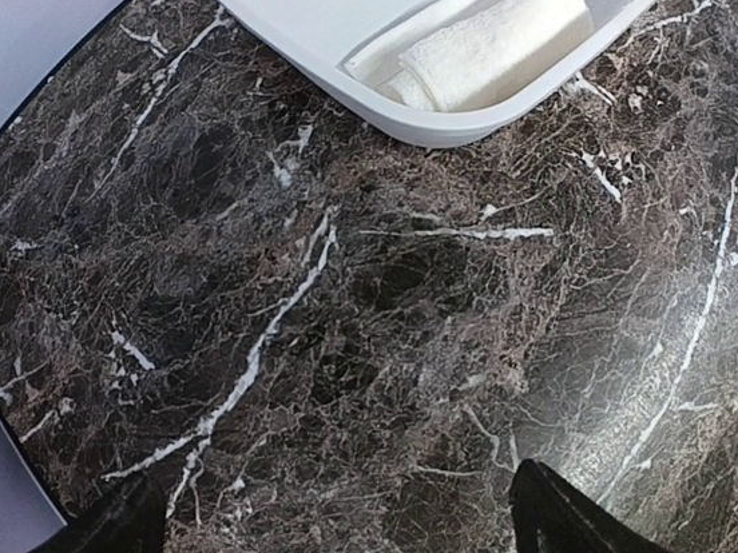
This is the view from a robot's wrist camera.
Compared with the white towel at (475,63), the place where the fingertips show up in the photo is lower.
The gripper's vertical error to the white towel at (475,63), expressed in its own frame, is 90 millimeters up.
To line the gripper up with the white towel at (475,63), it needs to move 73 millimeters right.
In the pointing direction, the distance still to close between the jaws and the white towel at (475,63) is 178 millimeters.
